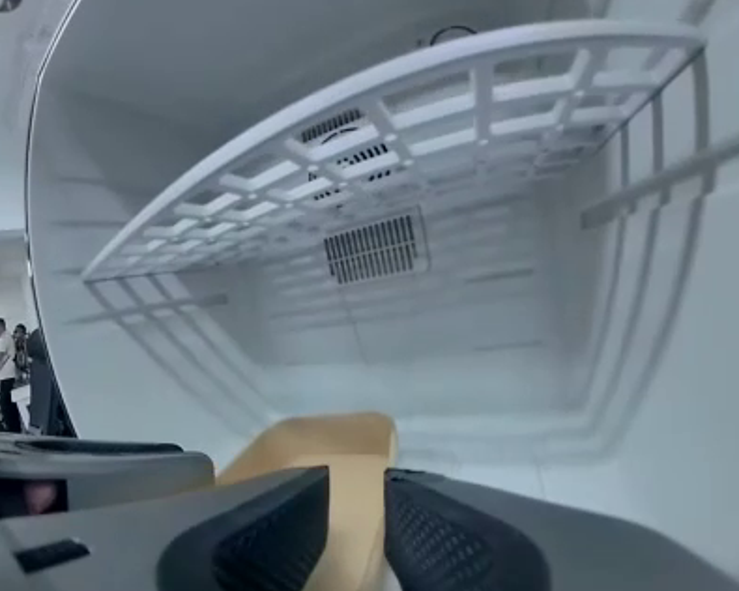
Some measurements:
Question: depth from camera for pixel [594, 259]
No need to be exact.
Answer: Roughly 19 cm

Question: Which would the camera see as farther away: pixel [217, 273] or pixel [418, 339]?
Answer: Pixel [217, 273]

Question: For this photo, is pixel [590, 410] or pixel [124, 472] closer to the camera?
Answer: Pixel [124, 472]

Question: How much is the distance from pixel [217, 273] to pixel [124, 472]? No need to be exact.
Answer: Roughly 25 cm

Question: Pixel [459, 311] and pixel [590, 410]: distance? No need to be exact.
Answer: Roughly 14 cm

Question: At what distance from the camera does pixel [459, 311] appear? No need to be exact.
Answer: Roughly 24 cm

